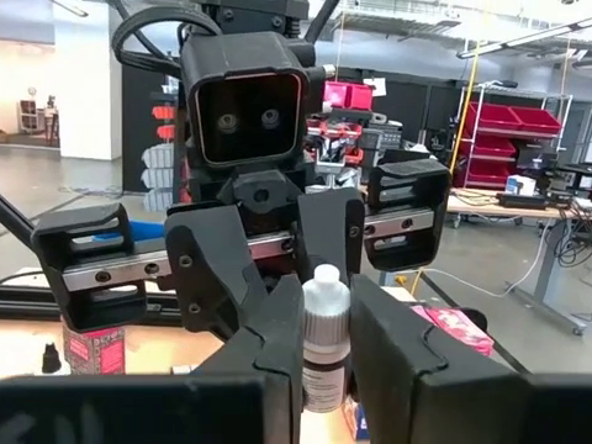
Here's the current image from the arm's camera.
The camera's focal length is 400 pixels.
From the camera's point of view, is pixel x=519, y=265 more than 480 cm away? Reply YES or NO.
NO
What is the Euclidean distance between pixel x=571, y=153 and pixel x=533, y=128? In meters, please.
0.820 m
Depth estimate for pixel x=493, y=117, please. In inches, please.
184.9 in
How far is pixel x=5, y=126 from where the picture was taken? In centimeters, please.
488.0 cm
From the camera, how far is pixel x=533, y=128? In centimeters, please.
469.7 cm
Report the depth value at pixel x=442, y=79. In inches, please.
195.6 in
